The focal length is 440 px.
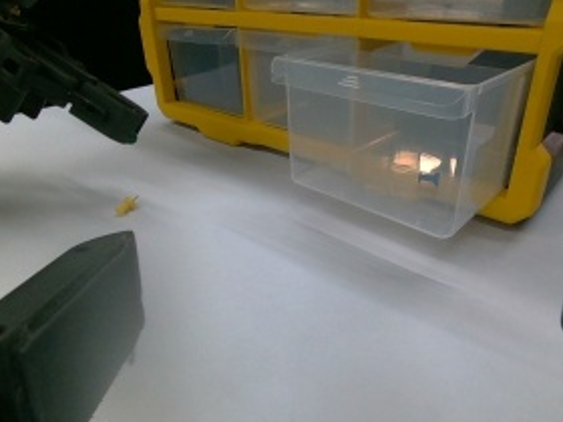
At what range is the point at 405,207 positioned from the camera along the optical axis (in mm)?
235

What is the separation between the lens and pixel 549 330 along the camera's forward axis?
19.2cm

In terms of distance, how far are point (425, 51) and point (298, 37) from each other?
0.104 meters

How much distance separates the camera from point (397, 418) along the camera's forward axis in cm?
15.9

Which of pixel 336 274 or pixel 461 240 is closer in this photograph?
pixel 336 274

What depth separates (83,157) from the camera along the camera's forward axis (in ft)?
1.354

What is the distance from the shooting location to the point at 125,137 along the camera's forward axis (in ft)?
0.983

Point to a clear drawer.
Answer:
(399, 145)

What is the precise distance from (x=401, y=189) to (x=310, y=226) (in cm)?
7.3

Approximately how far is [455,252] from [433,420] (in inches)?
4.62

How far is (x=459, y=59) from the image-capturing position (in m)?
0.255

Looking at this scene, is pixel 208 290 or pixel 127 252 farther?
pixel 208 290

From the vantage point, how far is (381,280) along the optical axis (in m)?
0.233

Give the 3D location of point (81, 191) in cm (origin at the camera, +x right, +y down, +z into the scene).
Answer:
(-15.5, -1.5, 35.0)

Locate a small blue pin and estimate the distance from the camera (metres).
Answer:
(427,177), 0.221 metres

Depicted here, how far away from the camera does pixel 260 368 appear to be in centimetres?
18.6

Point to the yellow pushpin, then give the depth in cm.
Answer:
[127,205], 31.7 cm

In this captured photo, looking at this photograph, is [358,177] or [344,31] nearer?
[358,177]

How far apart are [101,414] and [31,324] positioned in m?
0.132

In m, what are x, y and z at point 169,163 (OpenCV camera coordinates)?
(-0.097, -0.041, 0.391)
